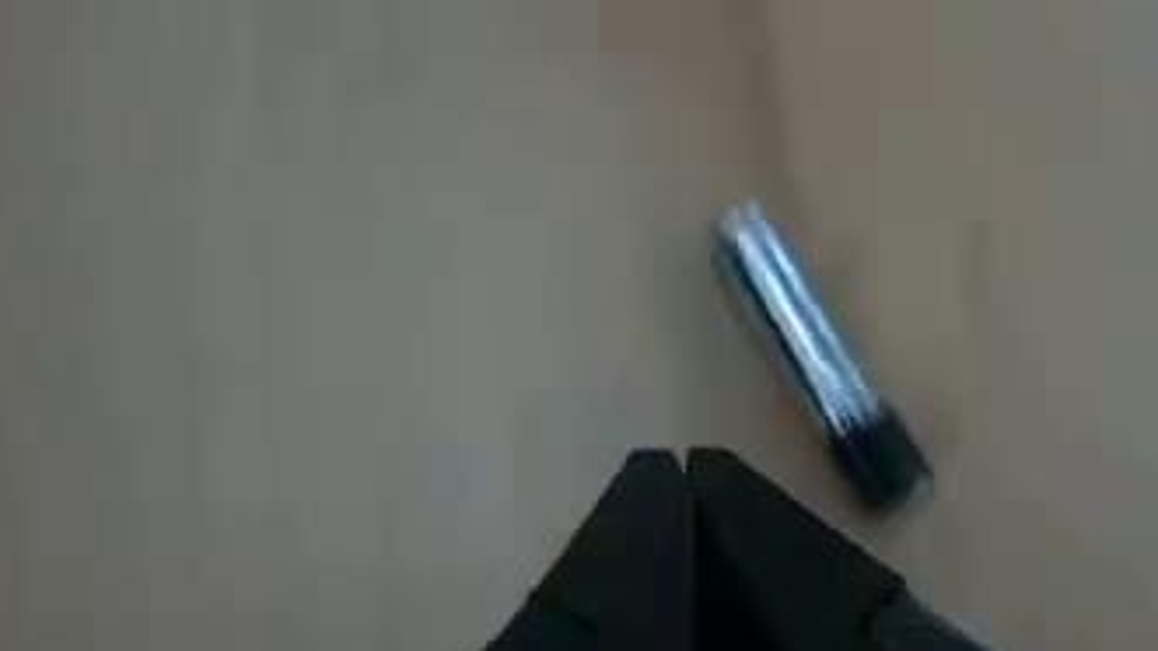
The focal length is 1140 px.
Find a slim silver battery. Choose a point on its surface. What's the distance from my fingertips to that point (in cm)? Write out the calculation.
Where the fingertips would meet: at (662, 493), depth ≈ 10.9 cm
Slim silver battery: at (872, 446), depth ≈ 14.6 cm
Forward = object depth − fingertip depth = 14.6 − 10.9 = 3.7 cm
Right of the fingertips ≈ 3.0 cm
Down from the fingertips ≈ 0.0 cm
Distance = √(forward² + right² + down²) = √(3.7² + 3.0² + 0.0²) = 4.8 cm
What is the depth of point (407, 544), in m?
0.156
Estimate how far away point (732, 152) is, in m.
0.164
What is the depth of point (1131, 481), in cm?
14.6
